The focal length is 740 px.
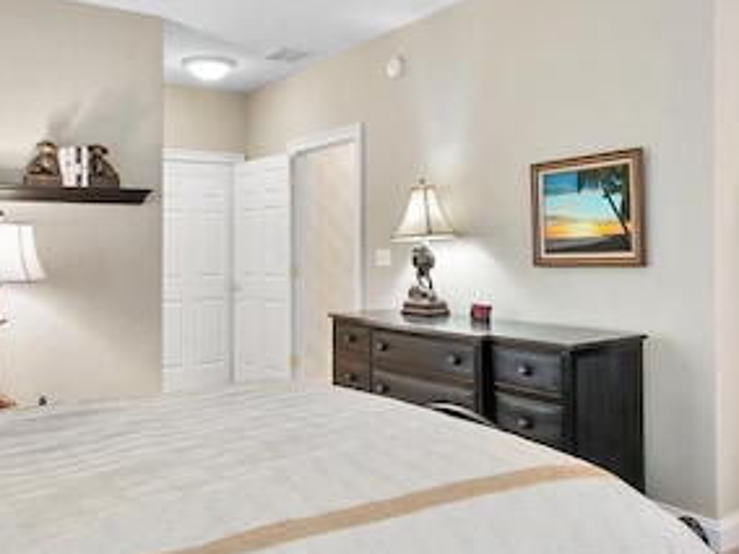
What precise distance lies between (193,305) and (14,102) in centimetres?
257

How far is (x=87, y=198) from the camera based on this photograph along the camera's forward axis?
4.00 meters

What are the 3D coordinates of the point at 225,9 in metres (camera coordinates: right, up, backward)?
(-0.85, 1.56, -4.18)

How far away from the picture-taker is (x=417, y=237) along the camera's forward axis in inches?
167

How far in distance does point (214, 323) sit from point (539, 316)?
3204 mm

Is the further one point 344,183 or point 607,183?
point 344,183

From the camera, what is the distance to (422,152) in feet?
14.8

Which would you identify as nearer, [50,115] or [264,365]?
[50,115]

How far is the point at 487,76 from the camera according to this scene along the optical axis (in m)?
4.06

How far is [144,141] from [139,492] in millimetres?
3305

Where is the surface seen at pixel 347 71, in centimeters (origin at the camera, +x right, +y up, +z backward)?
(-17, 144, -510)

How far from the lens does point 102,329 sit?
416 centimetres

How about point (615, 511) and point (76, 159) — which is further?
point (76, 159)

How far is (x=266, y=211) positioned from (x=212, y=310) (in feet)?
3.30

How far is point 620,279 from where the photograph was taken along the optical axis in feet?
11.3

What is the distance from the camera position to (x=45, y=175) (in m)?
3.84

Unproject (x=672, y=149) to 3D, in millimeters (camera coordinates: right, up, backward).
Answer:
(1278, 553, -3215)

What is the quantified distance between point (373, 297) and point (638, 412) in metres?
2.05

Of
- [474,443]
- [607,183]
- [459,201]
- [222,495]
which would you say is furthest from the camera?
[459,201]

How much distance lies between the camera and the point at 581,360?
3061 millimetres

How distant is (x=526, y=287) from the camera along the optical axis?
12.8ft

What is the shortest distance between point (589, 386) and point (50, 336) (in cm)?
276

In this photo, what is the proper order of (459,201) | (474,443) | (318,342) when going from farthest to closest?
(318,342) > (459,201) > (474,443)
